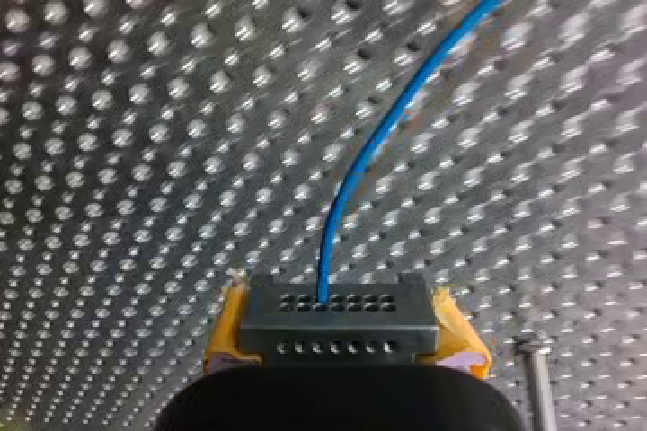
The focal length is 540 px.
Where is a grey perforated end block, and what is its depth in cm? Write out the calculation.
Pixel: (371, 327)
Opposite edges: (243, 319), (434, 319)
Apparent span = 434 - 243 = 191 px
True span ≈ 4.0 cm
Distance = focal length · true span / apparent span = 540 · 4.0 / 191 = 11.3 cm
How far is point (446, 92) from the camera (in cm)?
21.6
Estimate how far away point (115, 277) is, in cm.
32.7
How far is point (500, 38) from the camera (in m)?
0.20
